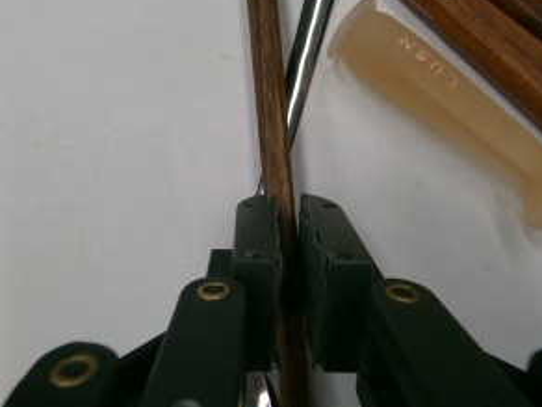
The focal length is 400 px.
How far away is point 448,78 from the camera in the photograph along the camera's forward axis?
111mm

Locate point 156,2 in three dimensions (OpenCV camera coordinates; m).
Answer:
(-0.040, -0.070, 0.137)

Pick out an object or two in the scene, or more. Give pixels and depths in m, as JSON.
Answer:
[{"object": "wooden chopsticks", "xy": [273, 114], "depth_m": 0.120}]

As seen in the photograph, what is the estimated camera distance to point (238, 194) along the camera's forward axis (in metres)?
0.12

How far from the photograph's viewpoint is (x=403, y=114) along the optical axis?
0.12m

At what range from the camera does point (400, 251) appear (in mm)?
112

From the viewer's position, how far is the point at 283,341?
0.09 metres

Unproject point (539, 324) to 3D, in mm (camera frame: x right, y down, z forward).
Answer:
(68, 31, 107)

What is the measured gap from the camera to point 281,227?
9.6 cm

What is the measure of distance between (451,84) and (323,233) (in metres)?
0.06

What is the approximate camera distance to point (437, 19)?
126 millimetres

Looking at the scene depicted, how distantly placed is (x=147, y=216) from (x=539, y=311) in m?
0.11

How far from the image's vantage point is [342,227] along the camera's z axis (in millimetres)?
83

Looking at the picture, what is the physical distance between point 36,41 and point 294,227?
0.11 metres

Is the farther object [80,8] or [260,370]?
[80,8]

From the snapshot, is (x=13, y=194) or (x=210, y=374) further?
(x=13, y=194)

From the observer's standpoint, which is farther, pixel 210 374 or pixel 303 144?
pixel 303 144

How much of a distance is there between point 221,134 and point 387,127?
1.96 inches
